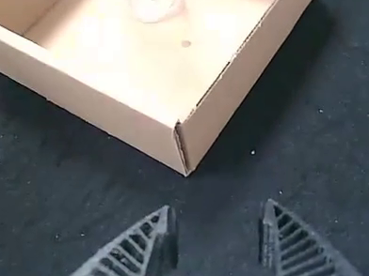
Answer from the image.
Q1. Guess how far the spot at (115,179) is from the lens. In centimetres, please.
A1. Approximately 24 cm

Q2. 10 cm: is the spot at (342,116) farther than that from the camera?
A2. Yes

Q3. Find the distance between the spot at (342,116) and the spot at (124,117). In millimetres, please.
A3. Approximately 121 mm

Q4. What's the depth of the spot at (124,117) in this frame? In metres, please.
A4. Approximately 0.21 m

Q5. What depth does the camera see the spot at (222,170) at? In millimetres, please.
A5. Approximately 232 mm

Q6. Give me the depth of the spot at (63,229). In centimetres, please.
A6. Approximately 23 cm

